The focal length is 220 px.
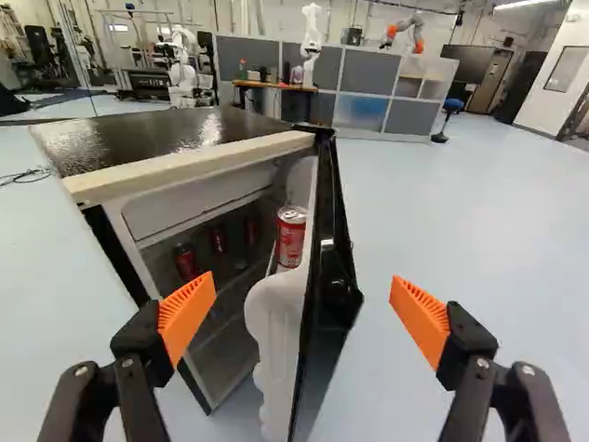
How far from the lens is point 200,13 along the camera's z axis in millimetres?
5801

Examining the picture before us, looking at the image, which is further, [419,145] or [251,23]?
[419,145]

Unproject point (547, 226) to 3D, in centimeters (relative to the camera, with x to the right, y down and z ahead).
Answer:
(225.8, 4.8, 182.3)

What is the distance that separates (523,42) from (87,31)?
11627 mm

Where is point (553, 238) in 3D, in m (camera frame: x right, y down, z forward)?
(2.134, 0.144, 1.674)

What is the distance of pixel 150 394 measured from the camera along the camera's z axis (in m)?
0.089

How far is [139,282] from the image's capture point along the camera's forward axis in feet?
1.128

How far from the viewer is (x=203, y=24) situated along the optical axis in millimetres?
5883

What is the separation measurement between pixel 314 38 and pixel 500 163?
3.271 metres

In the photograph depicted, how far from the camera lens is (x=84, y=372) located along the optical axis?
98 millimetres

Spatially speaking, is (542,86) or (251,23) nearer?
(251,23)

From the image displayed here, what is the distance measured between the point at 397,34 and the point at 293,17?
13.349 feet

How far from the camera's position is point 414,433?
0.652 m

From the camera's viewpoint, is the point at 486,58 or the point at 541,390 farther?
the point at 486,58

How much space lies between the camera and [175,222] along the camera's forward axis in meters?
0.437

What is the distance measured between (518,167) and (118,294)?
4.879 metres

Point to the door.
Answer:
(326, 276)

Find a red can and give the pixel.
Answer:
(291, 236)

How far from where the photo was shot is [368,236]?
1.572 metres
